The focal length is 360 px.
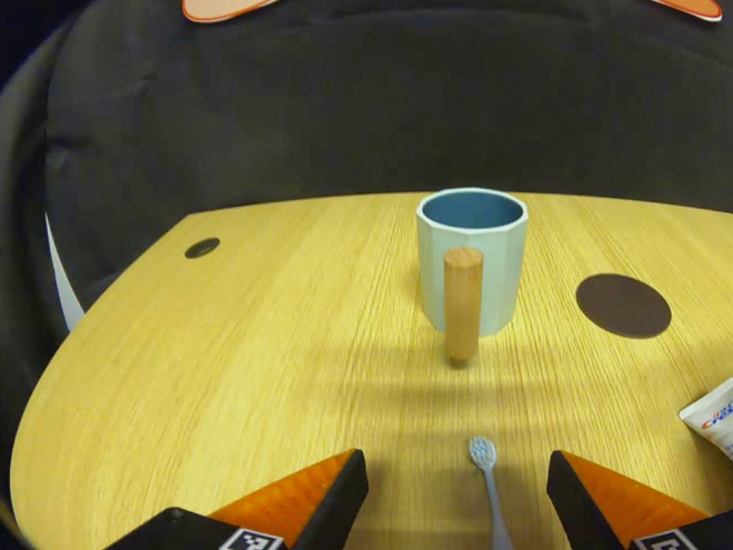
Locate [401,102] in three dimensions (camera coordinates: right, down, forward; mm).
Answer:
(32, -254, 412)

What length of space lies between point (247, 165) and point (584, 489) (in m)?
0.587

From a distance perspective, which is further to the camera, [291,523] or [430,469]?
[430,469]

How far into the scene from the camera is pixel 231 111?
45.7 centimetres

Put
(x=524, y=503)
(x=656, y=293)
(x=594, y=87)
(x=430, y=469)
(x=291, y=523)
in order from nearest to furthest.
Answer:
(x=291, y=523) → (x=524, y=503) → (x=430, y=469) → (x=656, y=293) → (x=594, y=87)

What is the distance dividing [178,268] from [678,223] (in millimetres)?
733

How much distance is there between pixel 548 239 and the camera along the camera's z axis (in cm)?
37.2

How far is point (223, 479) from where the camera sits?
0.651ft

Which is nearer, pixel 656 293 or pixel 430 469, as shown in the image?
pixel 430 469

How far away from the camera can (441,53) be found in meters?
0.349

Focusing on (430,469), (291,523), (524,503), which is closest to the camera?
(291,523)

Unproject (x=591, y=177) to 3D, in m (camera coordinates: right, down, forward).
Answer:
(0.310, -0.170, 0.418)

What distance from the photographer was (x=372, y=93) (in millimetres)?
410

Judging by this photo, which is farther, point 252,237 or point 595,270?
point 252,237

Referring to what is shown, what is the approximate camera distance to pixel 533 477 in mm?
163

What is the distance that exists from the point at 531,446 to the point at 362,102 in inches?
18.29

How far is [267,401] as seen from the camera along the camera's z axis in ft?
0.830

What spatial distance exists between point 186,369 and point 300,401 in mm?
138

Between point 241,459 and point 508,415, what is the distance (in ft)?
0.630

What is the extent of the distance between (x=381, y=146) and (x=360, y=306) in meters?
0.273

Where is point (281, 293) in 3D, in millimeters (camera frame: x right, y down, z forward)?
(-91, 21, 369)

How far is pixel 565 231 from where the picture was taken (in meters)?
0.380

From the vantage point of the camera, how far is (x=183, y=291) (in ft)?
1.371
